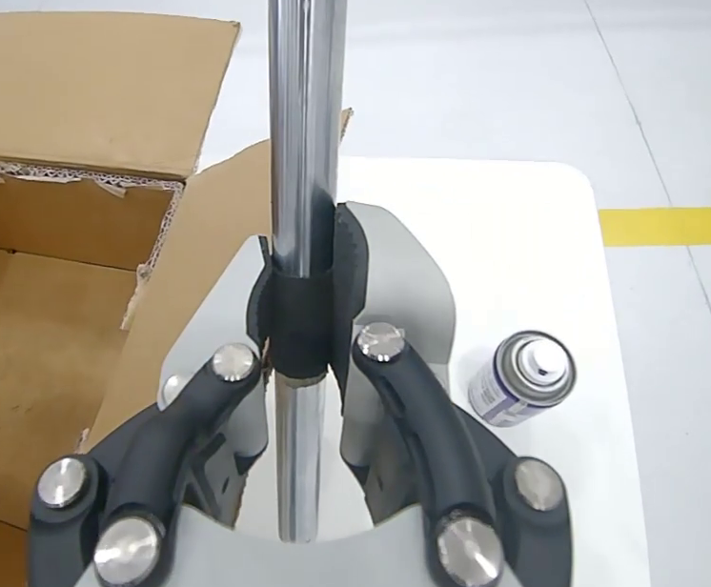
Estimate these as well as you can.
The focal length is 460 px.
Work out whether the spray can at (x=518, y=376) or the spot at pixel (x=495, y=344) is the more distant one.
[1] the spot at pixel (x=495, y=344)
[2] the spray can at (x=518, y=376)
1
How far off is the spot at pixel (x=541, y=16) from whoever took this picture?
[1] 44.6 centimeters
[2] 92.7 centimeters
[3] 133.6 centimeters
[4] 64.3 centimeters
3
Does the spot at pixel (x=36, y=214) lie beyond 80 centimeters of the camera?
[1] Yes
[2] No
2
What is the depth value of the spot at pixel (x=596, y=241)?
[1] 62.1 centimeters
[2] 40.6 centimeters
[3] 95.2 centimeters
2
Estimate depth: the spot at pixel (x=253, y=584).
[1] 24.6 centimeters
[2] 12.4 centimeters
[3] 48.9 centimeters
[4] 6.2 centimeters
4
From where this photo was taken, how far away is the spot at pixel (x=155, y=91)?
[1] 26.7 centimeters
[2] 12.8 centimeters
1
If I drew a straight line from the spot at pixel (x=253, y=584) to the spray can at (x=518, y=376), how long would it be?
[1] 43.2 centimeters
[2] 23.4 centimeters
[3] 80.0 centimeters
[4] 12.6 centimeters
2
